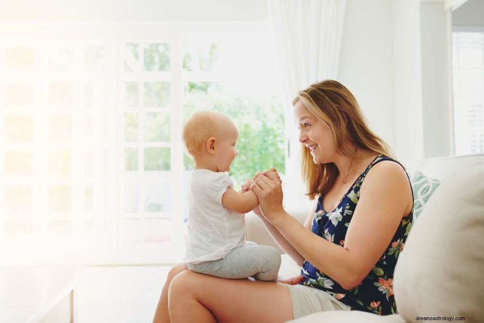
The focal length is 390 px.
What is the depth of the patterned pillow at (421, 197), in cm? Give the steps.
Opposite edges: (440, 181), (413, 221)
Physical size ≈ 18.9 cm
Size in pixels = √((440 - 413)² + (221 - 181)²) = 48 px
Distance = focal length × physical size / size in pixels = 390 × 18.9 / 48 = 153.6 cm
